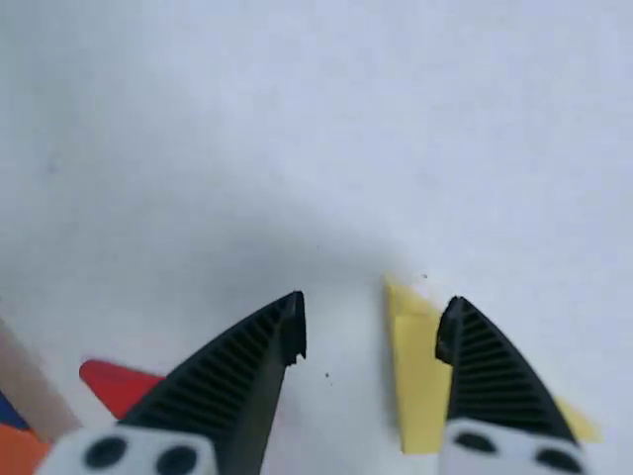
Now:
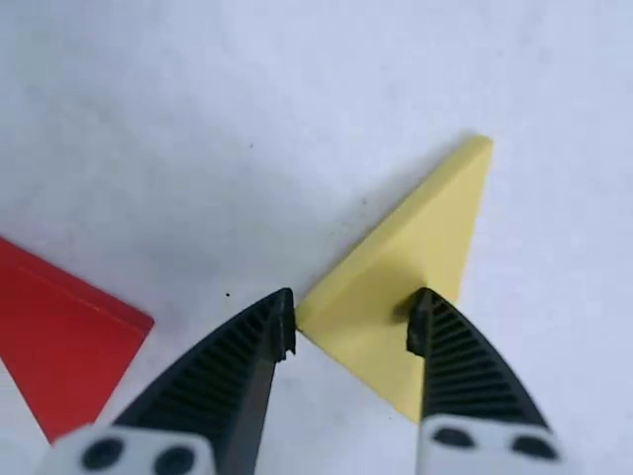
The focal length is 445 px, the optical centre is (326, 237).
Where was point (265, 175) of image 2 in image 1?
[331, 275]
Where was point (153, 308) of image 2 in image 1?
hidden
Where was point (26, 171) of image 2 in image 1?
[143, 320]
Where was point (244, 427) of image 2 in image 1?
on the gripper
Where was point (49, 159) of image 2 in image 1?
[159, 307]
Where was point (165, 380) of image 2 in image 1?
on the gripper
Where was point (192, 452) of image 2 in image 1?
on the gripper
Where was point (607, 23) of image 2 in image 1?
[597, 73]
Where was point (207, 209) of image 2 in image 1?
hidden
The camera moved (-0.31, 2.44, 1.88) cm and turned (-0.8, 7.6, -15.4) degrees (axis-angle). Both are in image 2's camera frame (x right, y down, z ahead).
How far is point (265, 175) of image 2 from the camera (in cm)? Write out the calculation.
Same point in image 1: (331, 275)
Lens distortion: small
Corrected for the turn = (331, 275) rotated by (0.8, -7.6, 15.4) degrees = (263, 261)
Parallax in y = 261 - 175 = 86 px
Pixels from centre = 261 - 237 = 24 px
Depth = (focal length * move down - pixels from centre * move ahead) / parallax = (445 * 2.44 - 24 * 1.88) / 86 = (1085.8 - 45.12) / 86 = 1040.68 / 86 = 12.1 cm
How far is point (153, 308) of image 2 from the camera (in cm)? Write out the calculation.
Same point in image 1: hidden, so can't triangulate
Estimated depth ~ 14.1 cm
